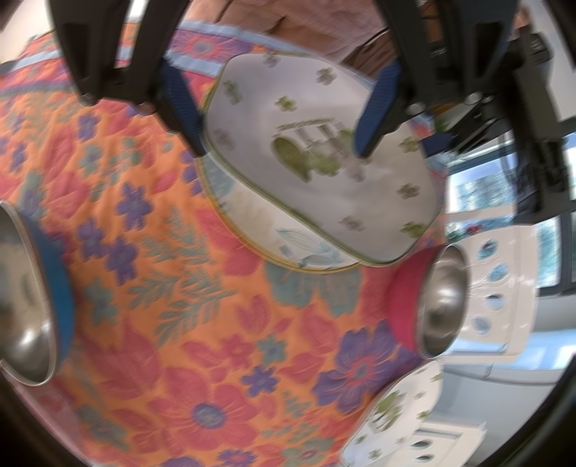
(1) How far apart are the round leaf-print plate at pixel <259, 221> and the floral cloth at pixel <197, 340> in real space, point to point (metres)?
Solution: 0.100 metres.
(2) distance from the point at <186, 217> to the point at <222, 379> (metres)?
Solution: 0.130 metres.
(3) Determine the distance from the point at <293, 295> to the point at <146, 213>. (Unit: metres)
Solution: 0.127 metres.
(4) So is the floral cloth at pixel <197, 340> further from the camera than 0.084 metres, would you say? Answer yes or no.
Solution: Yes.
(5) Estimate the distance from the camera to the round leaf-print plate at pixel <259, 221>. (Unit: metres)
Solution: 0.145 metres.
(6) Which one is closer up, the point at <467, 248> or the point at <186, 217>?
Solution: The point at <186, 217>.
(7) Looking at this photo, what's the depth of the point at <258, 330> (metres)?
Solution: 0.150 metres.
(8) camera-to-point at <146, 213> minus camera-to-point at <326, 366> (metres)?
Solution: -0.033 metres.
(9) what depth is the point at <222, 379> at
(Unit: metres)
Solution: 0.131 metres.
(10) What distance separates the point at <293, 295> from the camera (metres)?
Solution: 0.164 metres.
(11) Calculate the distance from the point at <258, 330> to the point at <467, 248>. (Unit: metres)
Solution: 0.488 metres.
